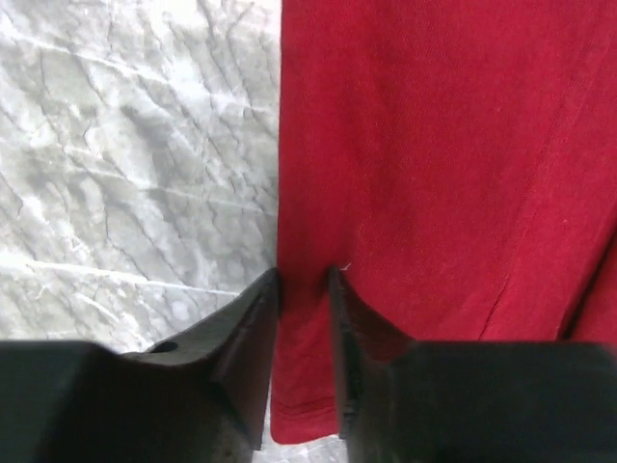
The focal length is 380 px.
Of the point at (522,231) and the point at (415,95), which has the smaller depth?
the point at (415,95)
